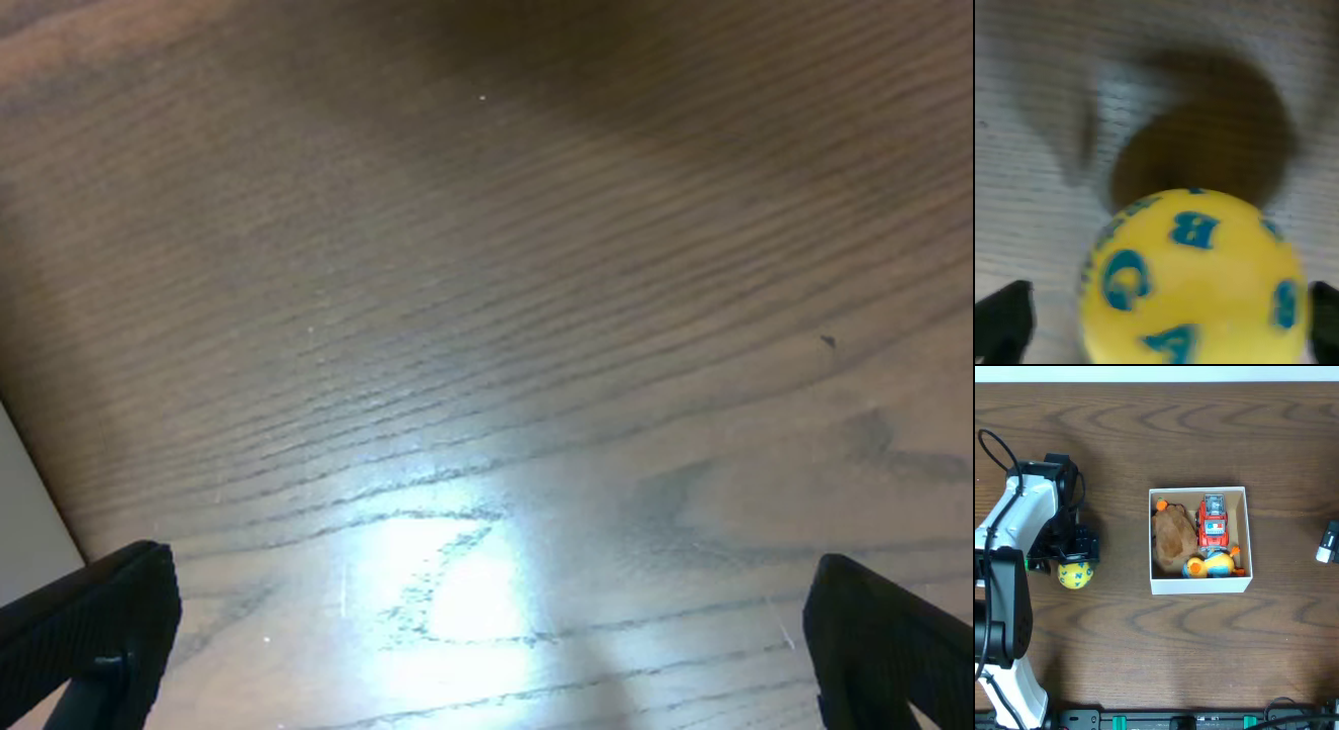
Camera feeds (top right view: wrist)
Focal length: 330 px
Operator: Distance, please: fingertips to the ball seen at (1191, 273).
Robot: Approx. 0.028 metres.
